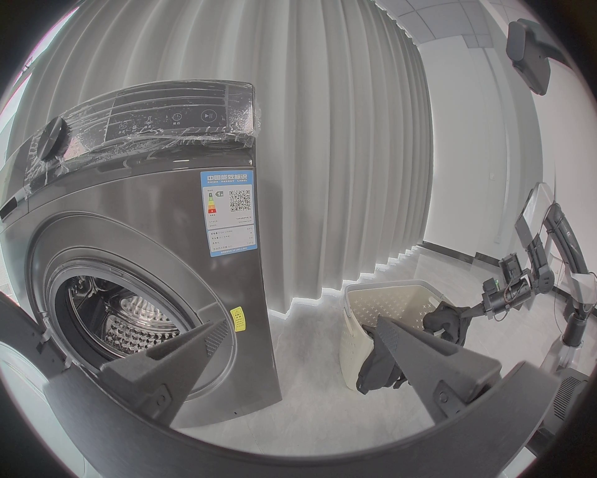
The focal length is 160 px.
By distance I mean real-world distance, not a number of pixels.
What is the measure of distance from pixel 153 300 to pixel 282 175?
1.947ft

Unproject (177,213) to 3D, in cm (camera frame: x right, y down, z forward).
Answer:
(-14.6, -3.1, 16.7)

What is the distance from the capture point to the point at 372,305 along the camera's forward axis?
591 mm

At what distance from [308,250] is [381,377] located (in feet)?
2.211

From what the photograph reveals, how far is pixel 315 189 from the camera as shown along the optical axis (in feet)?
2.555

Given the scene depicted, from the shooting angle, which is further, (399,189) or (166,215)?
(399,189)

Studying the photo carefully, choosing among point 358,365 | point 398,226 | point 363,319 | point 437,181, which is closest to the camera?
point 358,365

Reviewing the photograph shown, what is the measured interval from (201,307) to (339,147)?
0.922 metres

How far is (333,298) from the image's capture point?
101.6 cm

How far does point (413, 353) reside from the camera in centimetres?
5.5

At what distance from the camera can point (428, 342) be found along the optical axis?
2.09 inches

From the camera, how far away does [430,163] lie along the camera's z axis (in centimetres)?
151.1

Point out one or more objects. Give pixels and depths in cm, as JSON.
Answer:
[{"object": "dark washing machine", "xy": [155, 205], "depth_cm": 15.1}]

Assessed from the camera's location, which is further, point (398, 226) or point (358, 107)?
point (398, 226)

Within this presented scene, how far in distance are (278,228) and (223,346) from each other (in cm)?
52.6

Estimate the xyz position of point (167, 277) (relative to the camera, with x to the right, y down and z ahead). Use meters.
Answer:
(-0.181, 0.054, 0.184)

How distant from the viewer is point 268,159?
2.055 feet

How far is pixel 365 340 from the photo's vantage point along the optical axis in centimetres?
34.7
